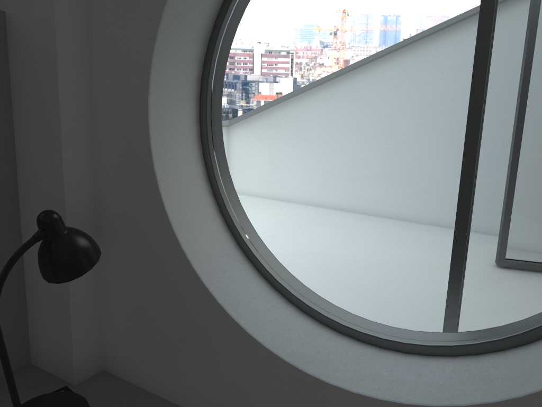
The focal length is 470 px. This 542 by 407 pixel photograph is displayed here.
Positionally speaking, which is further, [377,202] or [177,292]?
[377,202]

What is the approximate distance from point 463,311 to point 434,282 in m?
16.9

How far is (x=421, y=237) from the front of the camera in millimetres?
20144

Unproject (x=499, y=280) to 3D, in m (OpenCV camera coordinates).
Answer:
(16.27, 6.44, 33.34)

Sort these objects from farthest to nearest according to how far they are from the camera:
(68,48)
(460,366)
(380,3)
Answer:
(380,3)
(68,48)
(460,366)

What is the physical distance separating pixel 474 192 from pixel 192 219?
35131mm

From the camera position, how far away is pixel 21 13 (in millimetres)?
1605

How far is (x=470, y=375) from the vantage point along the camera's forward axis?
50.2 inches

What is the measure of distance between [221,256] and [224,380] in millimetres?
411

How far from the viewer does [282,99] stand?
21.6 m

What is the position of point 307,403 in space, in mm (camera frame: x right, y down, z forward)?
(109, 636, 1395)

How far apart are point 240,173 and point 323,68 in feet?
43.8

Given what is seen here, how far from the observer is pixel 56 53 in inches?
60.7

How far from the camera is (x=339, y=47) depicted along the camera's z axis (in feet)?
104

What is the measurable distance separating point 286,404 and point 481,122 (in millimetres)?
18105

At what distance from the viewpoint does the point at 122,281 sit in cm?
175

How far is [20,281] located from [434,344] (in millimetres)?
1532

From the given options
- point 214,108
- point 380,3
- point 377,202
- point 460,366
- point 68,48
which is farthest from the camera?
point 380,3

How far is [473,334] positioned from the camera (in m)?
16.7

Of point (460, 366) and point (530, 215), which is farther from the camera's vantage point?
point (530, 215)

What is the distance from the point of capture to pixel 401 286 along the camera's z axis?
1906 cm

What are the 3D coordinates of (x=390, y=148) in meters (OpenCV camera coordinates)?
(5.36, -1.83, 21.05)

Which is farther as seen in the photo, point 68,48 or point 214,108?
point 214,108
